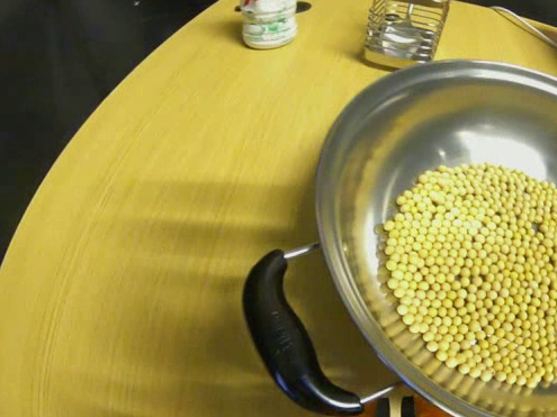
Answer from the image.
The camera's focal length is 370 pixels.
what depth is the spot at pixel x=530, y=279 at 18.0 cm.
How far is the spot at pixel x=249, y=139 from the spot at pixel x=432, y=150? 14.3 cm.
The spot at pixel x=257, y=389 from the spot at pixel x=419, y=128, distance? 21.0 cm.
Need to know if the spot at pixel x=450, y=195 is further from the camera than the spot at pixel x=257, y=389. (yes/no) Yes.
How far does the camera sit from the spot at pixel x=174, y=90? 34.6 cm.
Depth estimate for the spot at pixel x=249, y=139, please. 29.1 cm.
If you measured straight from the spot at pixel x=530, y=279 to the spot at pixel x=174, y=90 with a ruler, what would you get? 36.3 cm.
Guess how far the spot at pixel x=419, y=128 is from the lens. 22.8 cm.
